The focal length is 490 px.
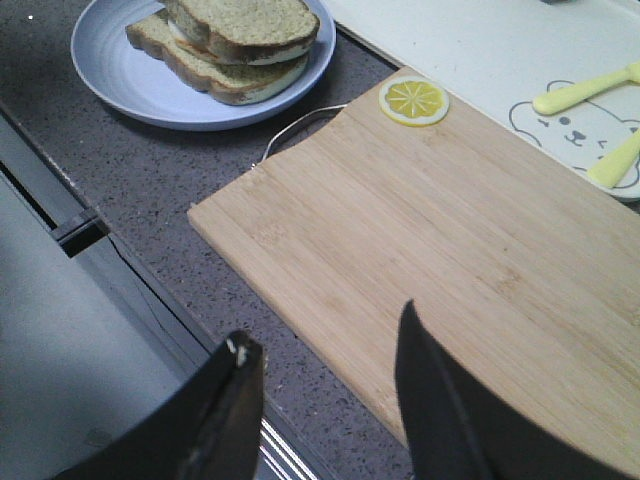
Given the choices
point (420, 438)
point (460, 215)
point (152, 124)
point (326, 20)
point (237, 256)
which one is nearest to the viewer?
point (420, 438)

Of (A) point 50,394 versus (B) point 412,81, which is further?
(A) point 50,394

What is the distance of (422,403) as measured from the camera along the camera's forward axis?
0.295 ft

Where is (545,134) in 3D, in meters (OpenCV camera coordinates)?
(0.193, -0.079, 0.419)

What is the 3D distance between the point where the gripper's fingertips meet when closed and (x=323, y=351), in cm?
18.4

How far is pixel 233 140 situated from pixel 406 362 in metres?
0.330

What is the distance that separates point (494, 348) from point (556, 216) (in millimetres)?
118

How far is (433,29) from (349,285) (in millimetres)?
309

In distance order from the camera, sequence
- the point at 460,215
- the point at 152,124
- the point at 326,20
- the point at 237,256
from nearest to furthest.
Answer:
the point at 237,256 → the point at 460,215 → the point at 152,124 → the point at 326,20

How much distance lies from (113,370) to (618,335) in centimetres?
110.2

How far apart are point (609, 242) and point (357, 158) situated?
0.186 m

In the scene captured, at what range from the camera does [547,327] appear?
1.006 feet

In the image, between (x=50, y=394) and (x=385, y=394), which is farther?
(x=50, y=394)

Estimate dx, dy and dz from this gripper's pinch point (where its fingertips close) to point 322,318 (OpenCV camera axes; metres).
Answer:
(0.001, 0.024, 0.189)

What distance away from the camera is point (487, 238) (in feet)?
1.124

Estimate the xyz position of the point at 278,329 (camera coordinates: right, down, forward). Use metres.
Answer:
(-0.024, 0.064, 0.314)

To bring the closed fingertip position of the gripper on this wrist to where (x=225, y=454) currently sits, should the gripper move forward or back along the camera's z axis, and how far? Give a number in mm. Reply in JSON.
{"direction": "back", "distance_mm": 34}

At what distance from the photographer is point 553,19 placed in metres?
0.513

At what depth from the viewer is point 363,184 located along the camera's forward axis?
1.195 ft

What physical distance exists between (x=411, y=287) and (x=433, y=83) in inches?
7.73

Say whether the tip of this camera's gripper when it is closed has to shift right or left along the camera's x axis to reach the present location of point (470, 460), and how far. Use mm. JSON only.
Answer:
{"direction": "right", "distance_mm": 17}

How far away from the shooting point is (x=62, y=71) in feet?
1.441

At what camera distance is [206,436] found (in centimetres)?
7.2

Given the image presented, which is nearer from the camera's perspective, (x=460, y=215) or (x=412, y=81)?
(x=460, y=215)

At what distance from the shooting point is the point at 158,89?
426 mm

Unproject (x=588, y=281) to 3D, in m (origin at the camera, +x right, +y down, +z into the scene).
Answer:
(0.178, 0.035, 0.326)

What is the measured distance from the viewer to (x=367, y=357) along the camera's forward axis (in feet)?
0.961
